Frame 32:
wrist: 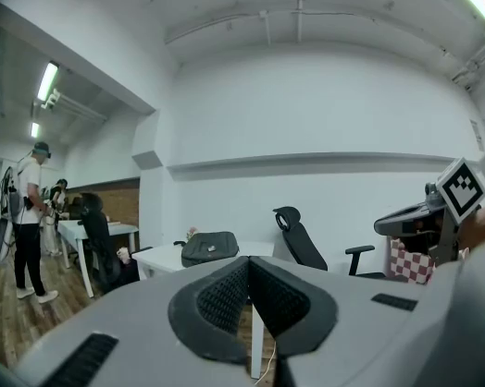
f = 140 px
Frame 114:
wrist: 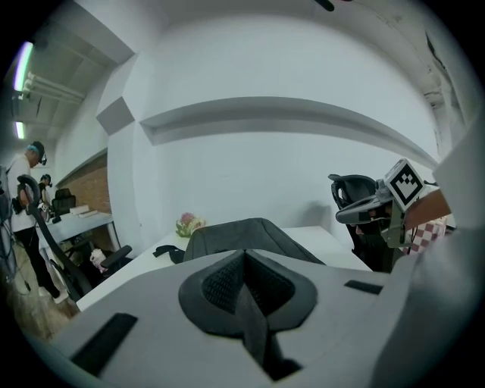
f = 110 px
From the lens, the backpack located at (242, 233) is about 384 millimeters away.
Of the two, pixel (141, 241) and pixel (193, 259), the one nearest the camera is pixel (193, 259).
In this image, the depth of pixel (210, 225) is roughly 409 millimeters.
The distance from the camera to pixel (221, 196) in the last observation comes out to 760 millimeters.
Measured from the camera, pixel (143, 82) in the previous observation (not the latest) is 1055 millimeters away.
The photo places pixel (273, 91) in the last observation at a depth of 500 millimeters.
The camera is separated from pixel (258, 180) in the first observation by 1310 millimeters.
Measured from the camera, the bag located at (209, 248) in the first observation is 806 millimeters away.
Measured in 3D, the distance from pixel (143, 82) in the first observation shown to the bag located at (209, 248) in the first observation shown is 1750 millimeters.
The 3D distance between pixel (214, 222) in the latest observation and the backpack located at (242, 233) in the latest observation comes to 461 millimeters.
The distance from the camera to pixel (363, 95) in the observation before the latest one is 937 millimeters.
